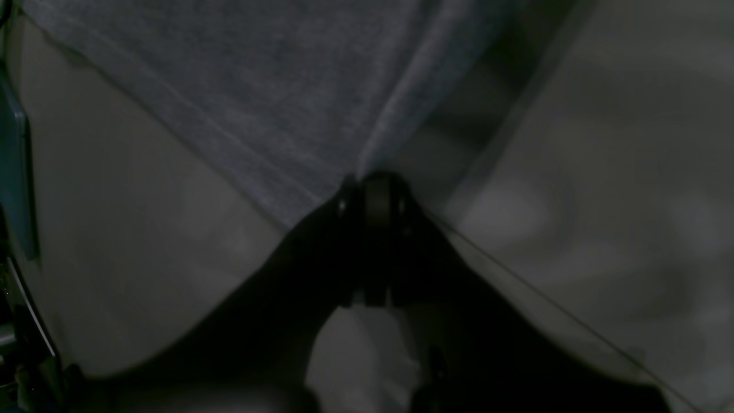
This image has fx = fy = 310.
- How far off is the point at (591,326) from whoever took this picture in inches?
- about 3.4 in
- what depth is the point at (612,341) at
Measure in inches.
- about 3.3 in
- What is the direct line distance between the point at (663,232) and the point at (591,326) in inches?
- about 1.2 in
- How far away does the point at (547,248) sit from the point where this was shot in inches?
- about 3.3 in
